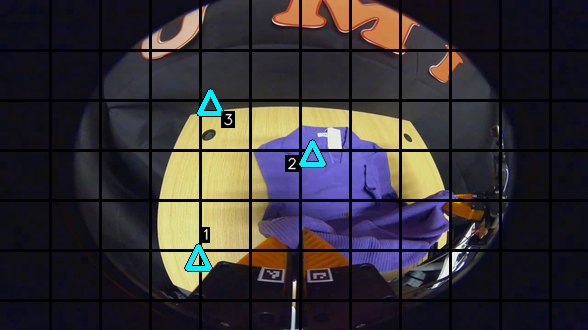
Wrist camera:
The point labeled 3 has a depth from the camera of 0.440 meters.
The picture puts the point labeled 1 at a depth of 0.273 meters.
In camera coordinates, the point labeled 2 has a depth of 0.448 meters.
